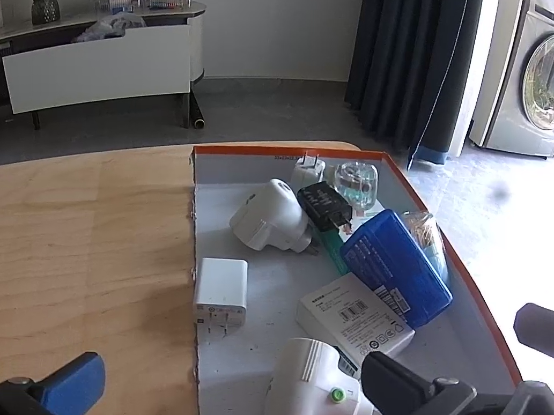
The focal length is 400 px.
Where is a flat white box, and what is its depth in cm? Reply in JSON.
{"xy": [353, 317], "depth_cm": 28.6}
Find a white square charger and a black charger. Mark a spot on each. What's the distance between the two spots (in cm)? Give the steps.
White square charger: pixel (220, 293), depth ≈ 29.8 cm
Black charger: pixel (324, 204), depth ≈ 34.6 cm
Gap across the image ≈ 11.7 cm
Depth gap = 34.6 - 29.8 = 4.8 cm
Straight-line distance = √(gap across the image² + depth gap²) = √(11.7² + 4.8²) = 12.6 cm
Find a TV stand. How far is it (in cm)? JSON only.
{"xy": [96, 70], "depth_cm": 106.7}
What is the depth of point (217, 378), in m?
0.274
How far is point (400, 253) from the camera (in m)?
0.272
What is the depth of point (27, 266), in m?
0.345
